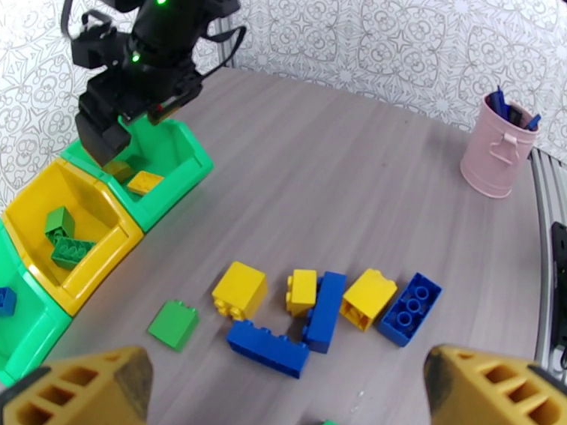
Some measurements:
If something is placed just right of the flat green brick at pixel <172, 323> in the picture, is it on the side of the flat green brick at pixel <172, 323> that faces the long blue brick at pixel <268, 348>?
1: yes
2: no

1

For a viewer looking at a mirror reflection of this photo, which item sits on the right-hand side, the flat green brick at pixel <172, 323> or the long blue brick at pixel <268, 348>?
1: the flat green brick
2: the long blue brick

1

